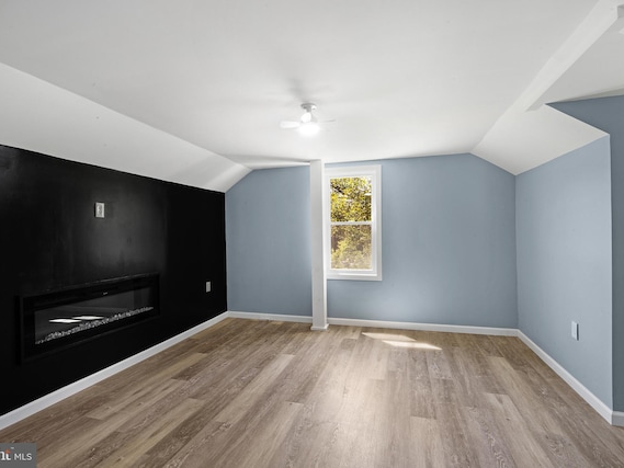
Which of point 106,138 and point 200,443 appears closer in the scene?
point 200,443

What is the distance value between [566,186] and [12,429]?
4.65 metres

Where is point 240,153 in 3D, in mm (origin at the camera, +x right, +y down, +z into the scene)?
(-876, -982, 3889)

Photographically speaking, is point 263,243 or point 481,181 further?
point 263,243

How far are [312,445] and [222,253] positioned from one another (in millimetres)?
3398

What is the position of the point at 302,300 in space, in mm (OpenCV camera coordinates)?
(-148, 989, 4695)

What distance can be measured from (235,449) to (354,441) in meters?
0.76

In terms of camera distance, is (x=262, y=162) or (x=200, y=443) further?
(x=262, y=162)

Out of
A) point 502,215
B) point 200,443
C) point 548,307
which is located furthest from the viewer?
point 502,215

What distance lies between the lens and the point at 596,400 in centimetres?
233

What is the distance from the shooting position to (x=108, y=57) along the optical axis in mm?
1708

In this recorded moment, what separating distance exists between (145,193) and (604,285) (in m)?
4.19

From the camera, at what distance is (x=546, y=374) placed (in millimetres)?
2933

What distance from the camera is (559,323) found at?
292 centimetres

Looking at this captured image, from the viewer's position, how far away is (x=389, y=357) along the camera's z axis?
3.37 metres

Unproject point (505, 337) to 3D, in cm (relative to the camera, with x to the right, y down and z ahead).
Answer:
(238, 127, 393)

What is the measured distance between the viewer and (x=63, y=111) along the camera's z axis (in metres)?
2.21

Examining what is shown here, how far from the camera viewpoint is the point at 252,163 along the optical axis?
14.6 ft

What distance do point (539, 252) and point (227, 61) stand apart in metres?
3.48

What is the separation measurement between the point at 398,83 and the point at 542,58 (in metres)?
0.79

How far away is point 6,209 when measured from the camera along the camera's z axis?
88.5 inches

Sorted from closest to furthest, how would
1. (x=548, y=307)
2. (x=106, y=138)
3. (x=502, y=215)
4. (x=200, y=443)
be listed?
(x=200, y=443) < (x=106, y=138) < (x=548, y=307) < (x=502, y=215)

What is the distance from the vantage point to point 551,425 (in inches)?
85.6
